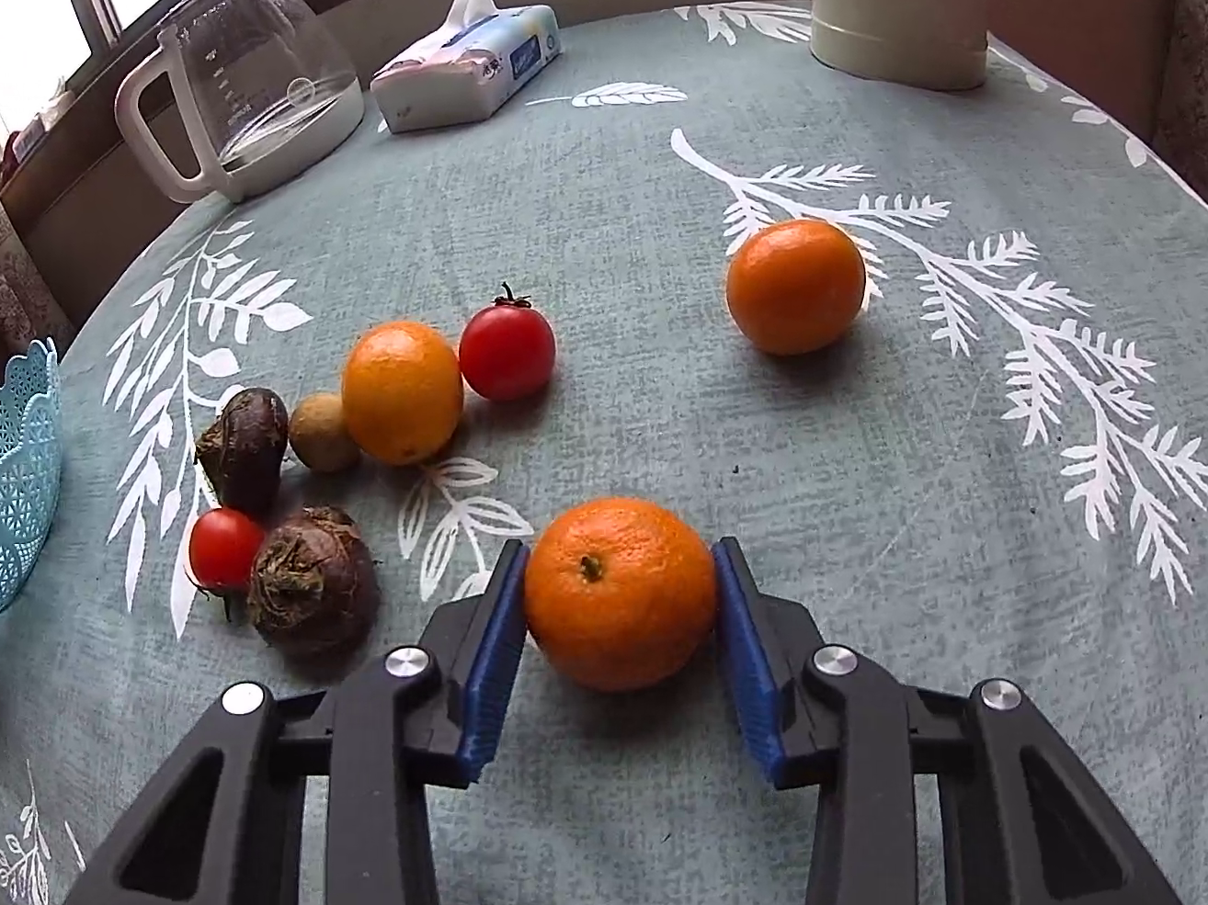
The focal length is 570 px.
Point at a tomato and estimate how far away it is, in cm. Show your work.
Position in the image: (506, 348)
Opposite edges: (473, 388), (542, 316)
Apparent span = sqrt((542 - 473)^2 + (388 - 316)^2) = 100 px
Physical span ≈ 2.9 cm
Depth = focal length * physical span / apparent span = 570 * 2.9 / 100 = 16.5 cm
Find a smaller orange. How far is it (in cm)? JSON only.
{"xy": [797, 282], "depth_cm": 14.3}
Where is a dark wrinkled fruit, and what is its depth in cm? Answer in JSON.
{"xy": [240, 452], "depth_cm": 14.8}
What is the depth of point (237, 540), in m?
0.14
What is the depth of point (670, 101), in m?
0.28
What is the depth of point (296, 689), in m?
0.12
